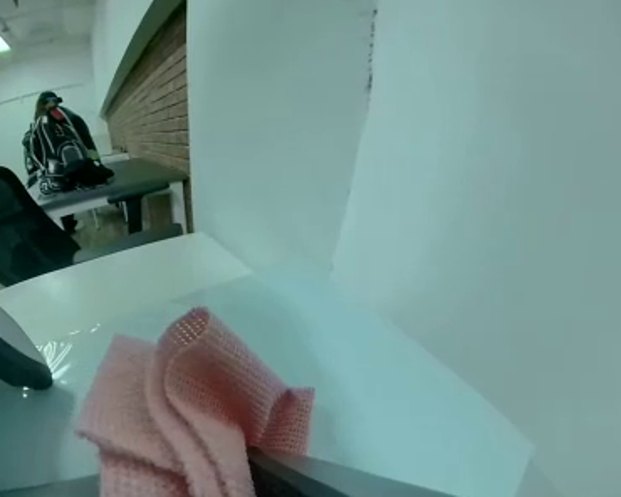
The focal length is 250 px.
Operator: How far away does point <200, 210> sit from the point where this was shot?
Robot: 48.1 centimeters.
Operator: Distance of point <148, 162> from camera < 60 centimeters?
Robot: No.
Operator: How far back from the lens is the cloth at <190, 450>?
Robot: 5.6 centimeters.
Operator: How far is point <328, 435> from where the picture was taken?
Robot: 10.5 centimeters.
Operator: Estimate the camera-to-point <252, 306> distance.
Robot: 18.7 centimeters.
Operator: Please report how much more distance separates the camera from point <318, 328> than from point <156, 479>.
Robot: 13.7 centimeters.
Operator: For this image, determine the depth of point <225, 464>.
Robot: 5.9 centimeters.
